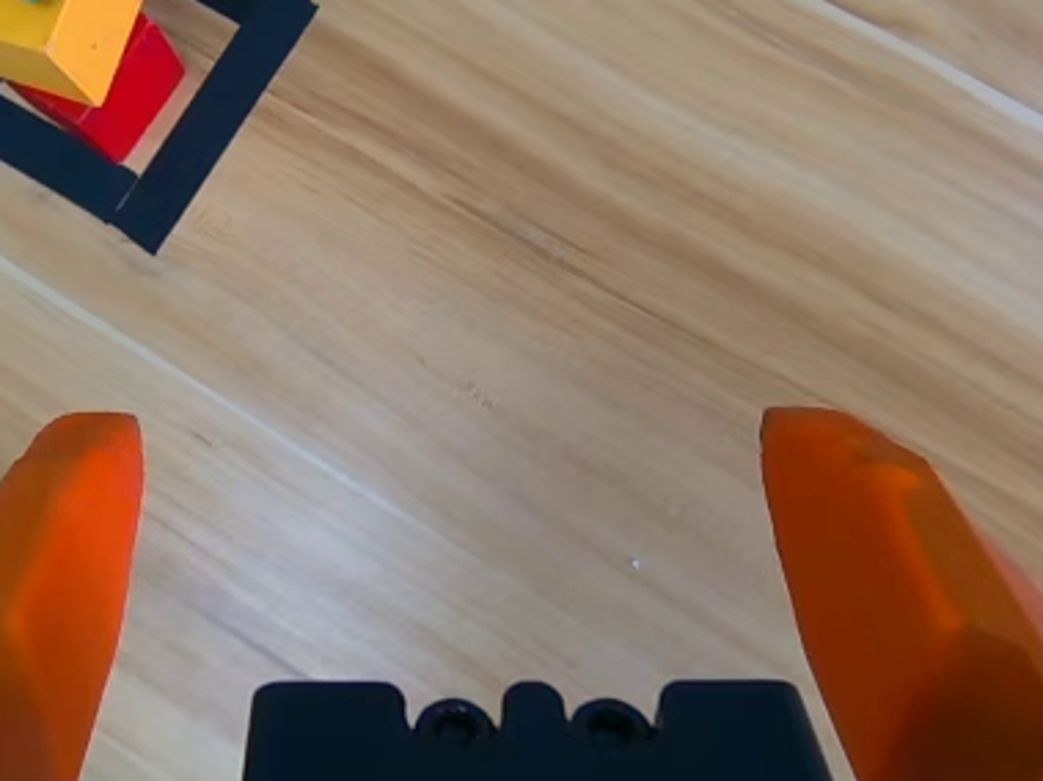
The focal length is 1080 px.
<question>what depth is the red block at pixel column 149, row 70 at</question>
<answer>~345 mm.</answer>
